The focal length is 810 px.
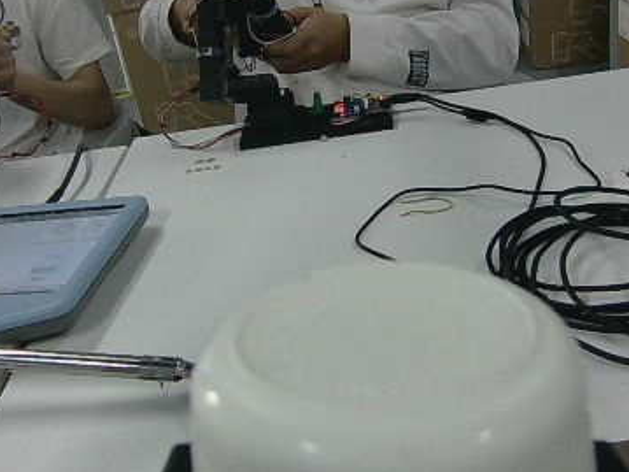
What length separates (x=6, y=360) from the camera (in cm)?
67.1

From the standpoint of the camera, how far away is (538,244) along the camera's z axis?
2.409ft

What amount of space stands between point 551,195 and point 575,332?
21.6 centimetres

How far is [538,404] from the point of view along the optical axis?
0.106 metres

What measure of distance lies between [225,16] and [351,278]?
0.971 m

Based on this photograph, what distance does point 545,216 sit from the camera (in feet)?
2.501

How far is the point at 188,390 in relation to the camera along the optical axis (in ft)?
2.164

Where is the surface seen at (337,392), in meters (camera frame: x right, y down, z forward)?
(0.003, 0.020, 0.108)

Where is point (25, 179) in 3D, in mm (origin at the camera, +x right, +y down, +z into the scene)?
(-372, -73, 1055)

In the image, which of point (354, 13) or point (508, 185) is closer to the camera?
point (508, 185)

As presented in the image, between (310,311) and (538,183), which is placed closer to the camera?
(310,311)

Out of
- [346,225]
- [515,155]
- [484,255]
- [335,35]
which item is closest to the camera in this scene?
[484,255]

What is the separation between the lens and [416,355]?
114 mm

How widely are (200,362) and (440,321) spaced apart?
3.6 centimetres

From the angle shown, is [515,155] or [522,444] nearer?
[522,444]

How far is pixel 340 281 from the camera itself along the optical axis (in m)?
0.134

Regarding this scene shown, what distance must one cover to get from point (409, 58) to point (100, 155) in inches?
18.60

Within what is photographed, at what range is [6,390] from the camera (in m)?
0.701

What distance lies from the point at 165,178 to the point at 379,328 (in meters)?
0.901

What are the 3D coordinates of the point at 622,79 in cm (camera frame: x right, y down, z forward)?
(39.1, -19.7, 101.6)

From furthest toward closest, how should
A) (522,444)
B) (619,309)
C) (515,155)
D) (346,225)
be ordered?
(515,155) → (346,225) → (619,309) → (522,444)

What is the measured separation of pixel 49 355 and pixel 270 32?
593mm

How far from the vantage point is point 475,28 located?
124.7cm
